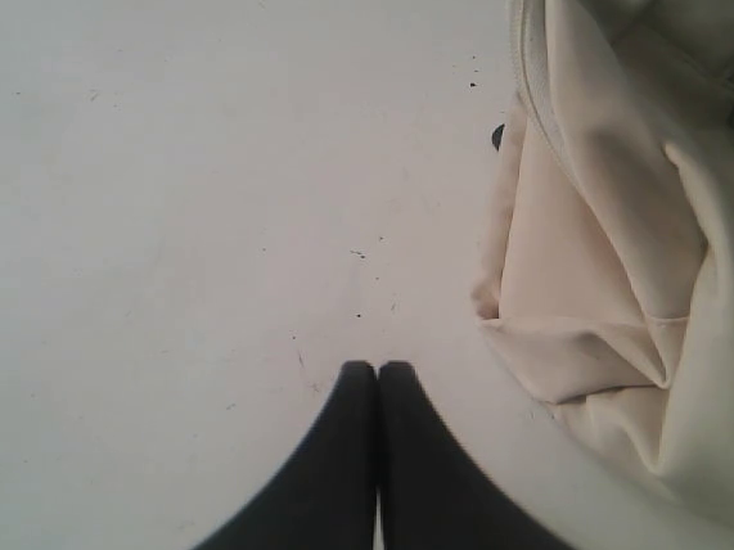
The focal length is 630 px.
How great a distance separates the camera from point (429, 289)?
0.991 feet

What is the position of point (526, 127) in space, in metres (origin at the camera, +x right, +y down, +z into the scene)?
(0.087, -0.080, 0.341)

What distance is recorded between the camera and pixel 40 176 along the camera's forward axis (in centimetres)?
38.7

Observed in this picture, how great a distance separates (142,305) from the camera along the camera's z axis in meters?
0.309

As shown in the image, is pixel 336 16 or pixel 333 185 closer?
pixel 333 185

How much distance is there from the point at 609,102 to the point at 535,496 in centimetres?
13.8

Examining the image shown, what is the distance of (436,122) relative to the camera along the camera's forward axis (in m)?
0.398

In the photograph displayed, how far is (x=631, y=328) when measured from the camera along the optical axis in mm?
216

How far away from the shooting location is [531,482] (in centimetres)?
23.5

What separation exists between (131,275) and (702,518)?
0.267 metres

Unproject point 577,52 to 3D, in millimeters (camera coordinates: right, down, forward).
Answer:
(62, -66, 184)

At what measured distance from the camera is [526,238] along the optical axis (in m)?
0.276

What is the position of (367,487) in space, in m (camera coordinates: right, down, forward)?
(0.000, 0.026, 0.080)

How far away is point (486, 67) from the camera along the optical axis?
17.27 inches

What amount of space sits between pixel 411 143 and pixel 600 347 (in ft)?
0.670

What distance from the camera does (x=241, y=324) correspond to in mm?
296

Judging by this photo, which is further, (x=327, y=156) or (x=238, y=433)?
(x=327, y=156)

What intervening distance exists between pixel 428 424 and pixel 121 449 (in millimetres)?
201

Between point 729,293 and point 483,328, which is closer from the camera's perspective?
point 729,293

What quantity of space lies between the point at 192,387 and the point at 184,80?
26.9 centimetres

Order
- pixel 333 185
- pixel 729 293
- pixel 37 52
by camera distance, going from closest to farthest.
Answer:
pixel 729 293, pixel 333 185, pixel 37 52

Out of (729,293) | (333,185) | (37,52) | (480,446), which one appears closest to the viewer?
(729,293)

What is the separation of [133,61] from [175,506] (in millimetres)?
362
